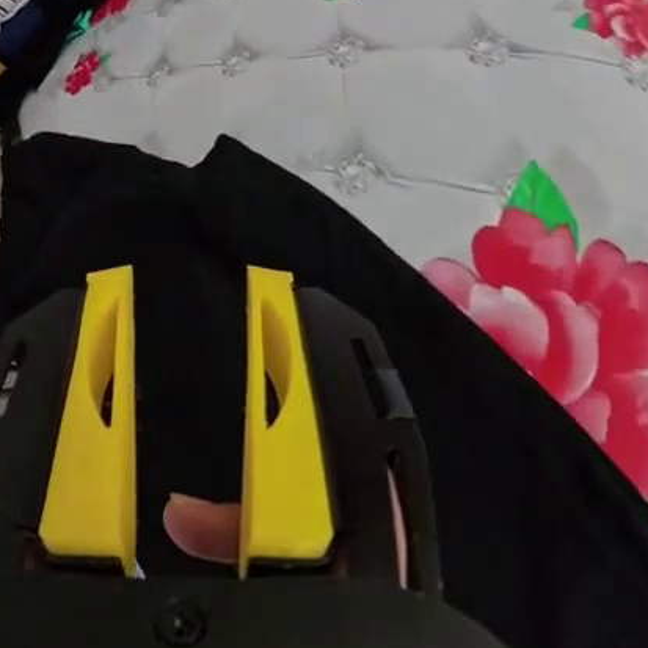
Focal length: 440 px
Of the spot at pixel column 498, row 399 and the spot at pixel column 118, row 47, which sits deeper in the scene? the spot at pixel column 118, row 47
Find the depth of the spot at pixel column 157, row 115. 50.6 centimeters
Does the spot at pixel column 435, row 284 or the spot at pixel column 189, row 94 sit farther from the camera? the spot at pixel column 189, row 94
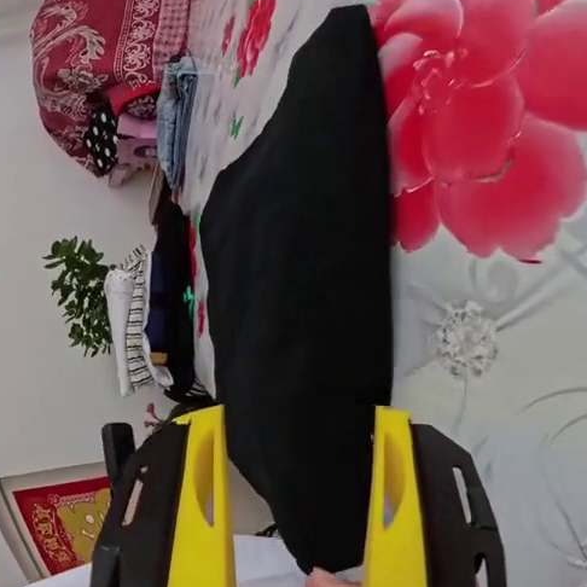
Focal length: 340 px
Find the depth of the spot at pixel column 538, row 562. 9.3 centimeters
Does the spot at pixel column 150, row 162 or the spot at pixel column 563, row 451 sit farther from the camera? the spot at pixel column 150, row 162
